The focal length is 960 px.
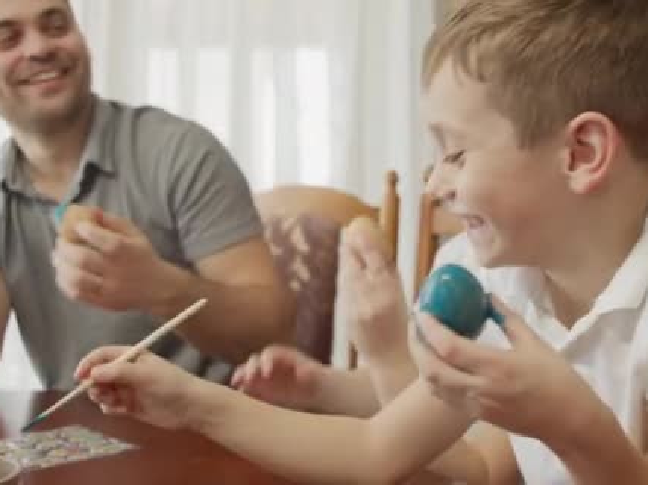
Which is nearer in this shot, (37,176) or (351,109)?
(37,176)

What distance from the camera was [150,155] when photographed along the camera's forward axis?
1607 millimetres

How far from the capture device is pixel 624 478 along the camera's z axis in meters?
0.69

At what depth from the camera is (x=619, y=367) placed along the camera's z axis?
2.81 ft

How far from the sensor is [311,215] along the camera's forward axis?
1780 millimetres

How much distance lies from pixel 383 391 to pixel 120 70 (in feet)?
6.06

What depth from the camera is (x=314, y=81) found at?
2.65 metres

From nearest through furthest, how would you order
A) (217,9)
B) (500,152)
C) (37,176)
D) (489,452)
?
(500,152) < (489,452) < (37,176) < (217,9)

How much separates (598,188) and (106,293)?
0.70 meters

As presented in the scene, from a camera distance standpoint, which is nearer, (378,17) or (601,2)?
(601,2)

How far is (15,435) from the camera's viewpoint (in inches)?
43.7

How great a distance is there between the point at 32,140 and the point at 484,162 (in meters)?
1.09

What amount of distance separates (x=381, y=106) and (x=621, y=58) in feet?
6.08

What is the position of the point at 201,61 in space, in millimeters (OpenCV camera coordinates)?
(-334, -494, 2638)

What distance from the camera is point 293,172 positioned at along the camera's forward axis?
104 inches

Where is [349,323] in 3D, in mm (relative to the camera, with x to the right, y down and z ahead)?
(27, 85, 1002)

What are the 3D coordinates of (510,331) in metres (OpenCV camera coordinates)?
(0.13, 0.06, 0.65)

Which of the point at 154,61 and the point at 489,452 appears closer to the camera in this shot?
the point at 489,452

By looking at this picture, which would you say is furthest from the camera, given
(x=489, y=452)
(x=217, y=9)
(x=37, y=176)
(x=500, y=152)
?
(x=217, y=9)

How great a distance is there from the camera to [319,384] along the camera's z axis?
1029mm

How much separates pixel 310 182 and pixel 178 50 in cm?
51

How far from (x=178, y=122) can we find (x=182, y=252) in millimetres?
230

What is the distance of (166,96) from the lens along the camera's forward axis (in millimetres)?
2649
